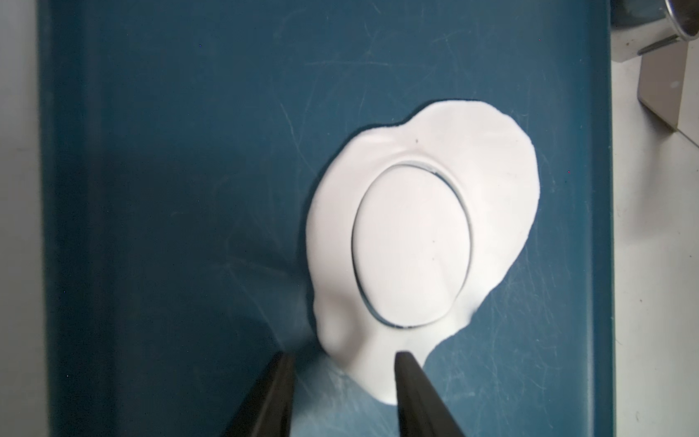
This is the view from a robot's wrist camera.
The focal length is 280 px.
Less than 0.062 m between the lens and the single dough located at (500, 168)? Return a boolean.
False

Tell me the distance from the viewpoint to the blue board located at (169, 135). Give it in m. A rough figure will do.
0.09

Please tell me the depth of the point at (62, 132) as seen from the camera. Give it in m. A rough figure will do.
0.07

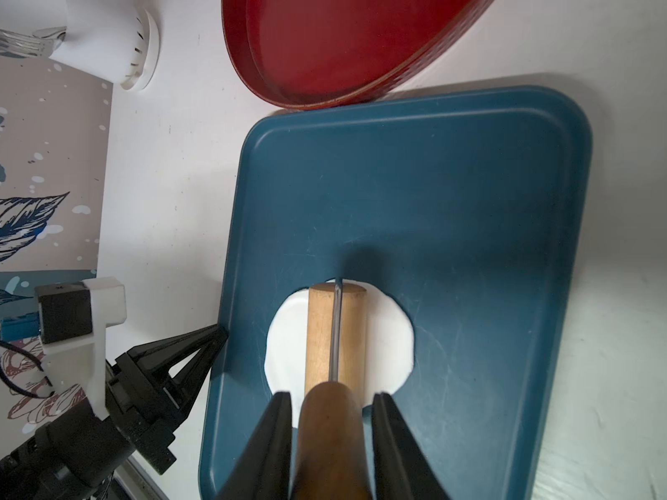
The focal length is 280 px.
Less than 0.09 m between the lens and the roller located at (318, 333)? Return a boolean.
False

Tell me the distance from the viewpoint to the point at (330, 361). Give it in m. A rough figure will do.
0.16

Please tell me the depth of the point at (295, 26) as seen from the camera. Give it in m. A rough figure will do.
0.26

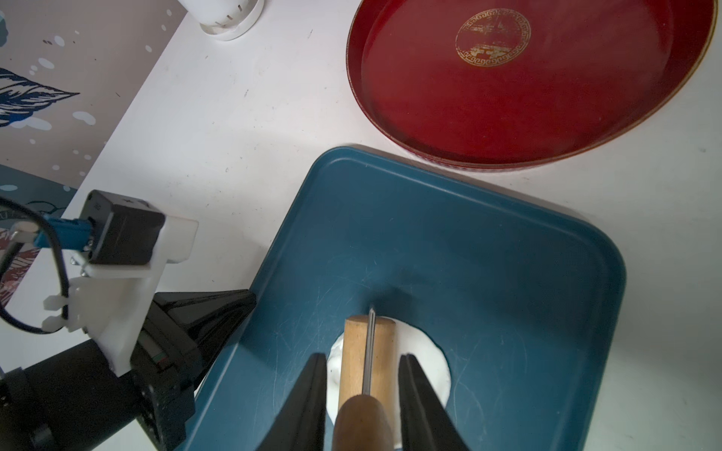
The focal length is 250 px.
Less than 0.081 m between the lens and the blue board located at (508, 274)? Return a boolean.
False

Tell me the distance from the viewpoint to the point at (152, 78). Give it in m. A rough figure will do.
0.42

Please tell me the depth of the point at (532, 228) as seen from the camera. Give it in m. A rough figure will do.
0.19

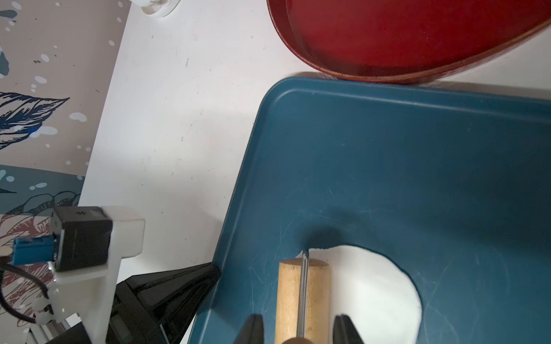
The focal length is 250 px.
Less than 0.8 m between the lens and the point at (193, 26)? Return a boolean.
True

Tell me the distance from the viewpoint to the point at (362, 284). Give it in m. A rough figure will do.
0.18

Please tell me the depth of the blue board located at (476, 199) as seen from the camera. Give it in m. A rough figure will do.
0.15

